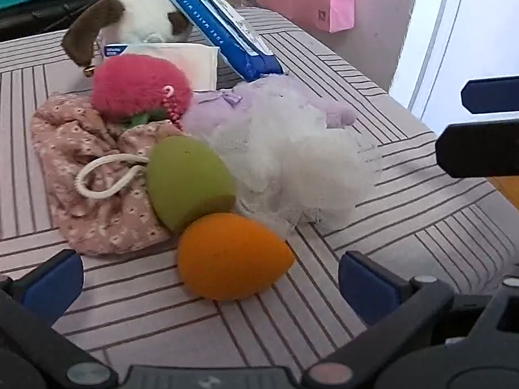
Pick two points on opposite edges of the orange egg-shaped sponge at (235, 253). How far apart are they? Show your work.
Real size ≈ 3.8 cm
Edges: (235, 214), (235, 299)
Size in the image = 299 - 214 = 85 px
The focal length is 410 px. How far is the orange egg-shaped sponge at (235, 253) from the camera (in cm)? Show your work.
Depth = focal length × real size / size in the image = 410 × 3.8 / 85 = 18.3 cm
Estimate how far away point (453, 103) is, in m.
0.95
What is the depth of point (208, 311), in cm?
18.1
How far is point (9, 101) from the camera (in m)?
0.30
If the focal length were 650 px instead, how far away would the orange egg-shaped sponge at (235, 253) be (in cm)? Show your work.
Depth = focal length × real size / size in the image = 650 × 3.8 / 85 = 29.1 cm
